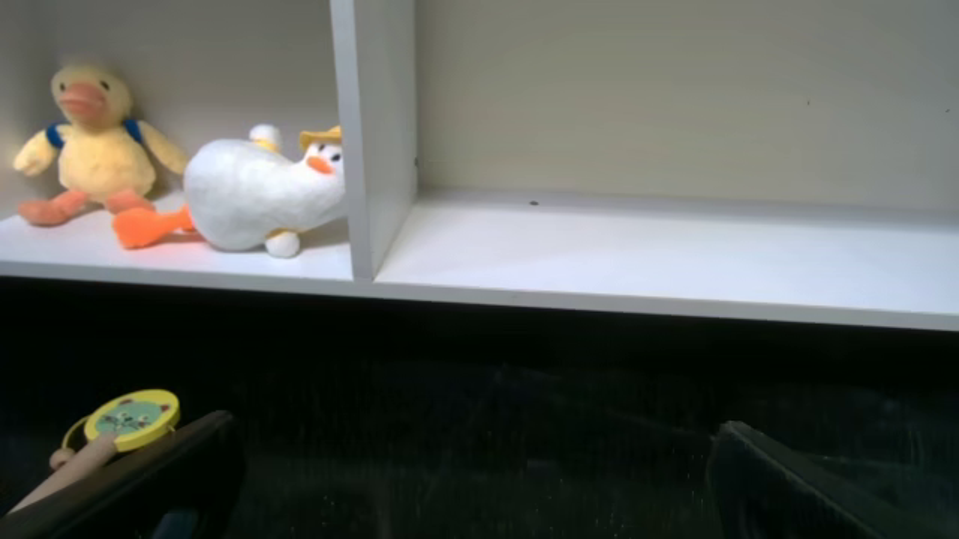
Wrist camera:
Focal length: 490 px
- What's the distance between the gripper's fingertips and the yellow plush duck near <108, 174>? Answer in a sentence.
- The distance from the fingertips to the yellow plush duck near <108, 174> is 41.3 cm.
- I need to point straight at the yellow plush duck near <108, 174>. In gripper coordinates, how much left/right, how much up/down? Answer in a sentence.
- Aligning the claw with the yellow plush duck near <108, 174> in gripper coordinates takes 29.1 cm left and 3.7 cm down.
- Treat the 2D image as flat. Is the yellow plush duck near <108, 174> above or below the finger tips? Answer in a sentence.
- In the 2D image, the yellow plush duck near <108, 174> is above the finger tips.
